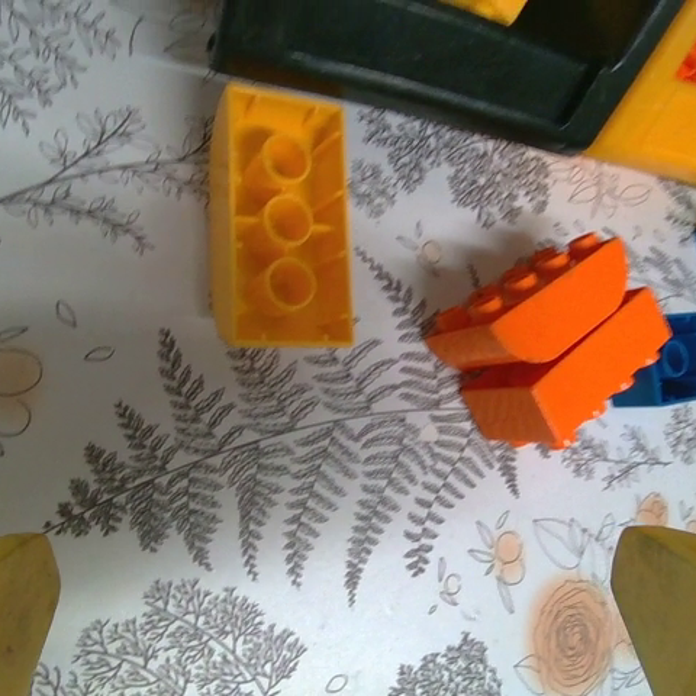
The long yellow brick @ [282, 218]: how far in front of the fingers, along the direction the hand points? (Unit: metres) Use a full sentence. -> The remaining forward travel before the fingers are even with the long yellow brick @ [282, 218] is 0.073 metres.
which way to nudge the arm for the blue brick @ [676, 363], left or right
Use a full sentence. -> Compared with the jaws, the blue brick @ [676, 363] is off to the right.
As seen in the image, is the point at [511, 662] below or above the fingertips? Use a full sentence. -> In the image, the point at [511, 662] is below the fingertips.
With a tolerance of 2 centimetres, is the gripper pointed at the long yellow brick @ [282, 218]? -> no
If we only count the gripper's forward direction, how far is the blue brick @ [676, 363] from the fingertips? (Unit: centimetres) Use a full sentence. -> Along where the gripper points, the separation between its tips and the blue brick @ [676, 363] is 11.1 centimetres.
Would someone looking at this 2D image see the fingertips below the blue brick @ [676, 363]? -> Yes.
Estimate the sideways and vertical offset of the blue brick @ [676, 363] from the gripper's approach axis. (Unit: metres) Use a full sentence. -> To line the gripper up with the blue brick @ [676, 363] in its own frame, it should move 0.125 metres right and 0.021 metres down.
